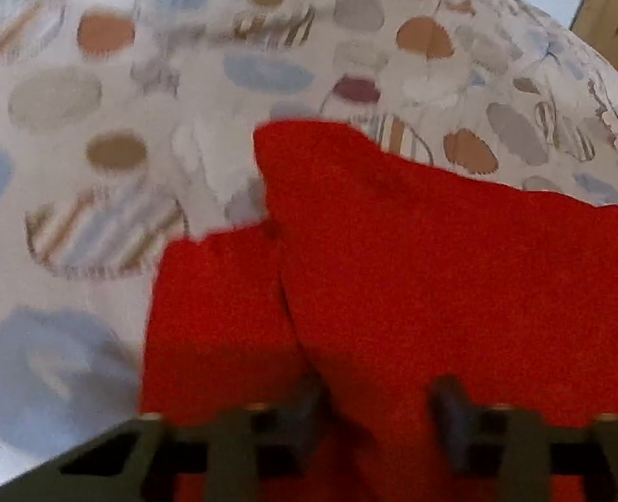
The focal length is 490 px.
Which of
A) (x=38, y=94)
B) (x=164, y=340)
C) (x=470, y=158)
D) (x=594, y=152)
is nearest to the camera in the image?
(x=164, y=340)

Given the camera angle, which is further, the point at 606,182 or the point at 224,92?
the point at 606,182

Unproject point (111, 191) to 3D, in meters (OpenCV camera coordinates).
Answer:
(-0.104, -0.031, 0.237)

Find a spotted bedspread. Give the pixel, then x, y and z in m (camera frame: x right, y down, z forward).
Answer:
(47, 112), at (-0.171, -0.089, 0.271)

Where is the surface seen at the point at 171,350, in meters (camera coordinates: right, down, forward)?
(-0.047, 0.033, 0.157)

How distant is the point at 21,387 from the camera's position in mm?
153

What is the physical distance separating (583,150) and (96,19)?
0.464 meters

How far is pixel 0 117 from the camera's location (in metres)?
0.259

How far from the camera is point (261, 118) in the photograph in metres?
0.314

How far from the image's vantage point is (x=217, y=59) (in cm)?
35.5

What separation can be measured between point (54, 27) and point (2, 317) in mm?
254

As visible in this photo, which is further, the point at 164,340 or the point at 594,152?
the point at 594,152

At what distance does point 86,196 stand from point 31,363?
3.93 inches

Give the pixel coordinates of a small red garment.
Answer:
[504,301]

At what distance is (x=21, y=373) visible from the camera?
0.512ft

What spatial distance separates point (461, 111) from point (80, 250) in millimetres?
302

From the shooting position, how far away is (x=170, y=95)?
0.313 metres

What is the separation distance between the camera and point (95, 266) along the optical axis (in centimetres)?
20.1

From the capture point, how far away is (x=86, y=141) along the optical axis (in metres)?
0.262
